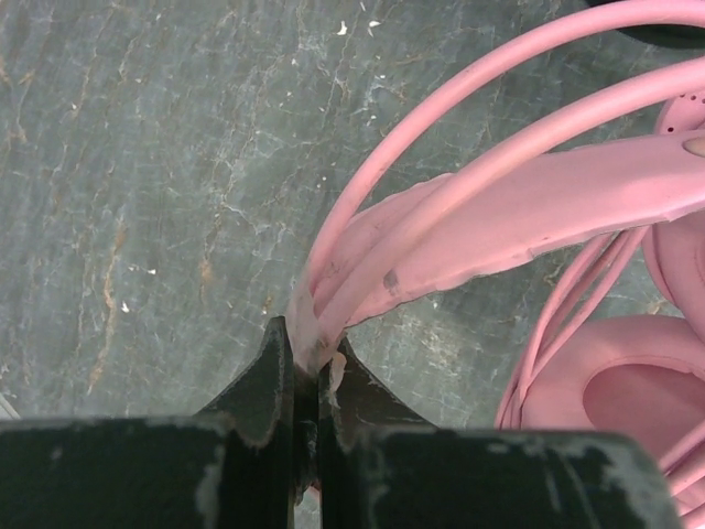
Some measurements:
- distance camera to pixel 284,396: 8.5 centimetres
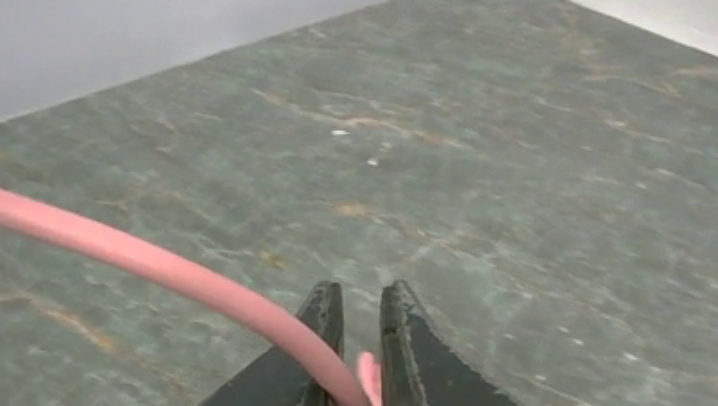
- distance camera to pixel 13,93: 68.7 centimetres
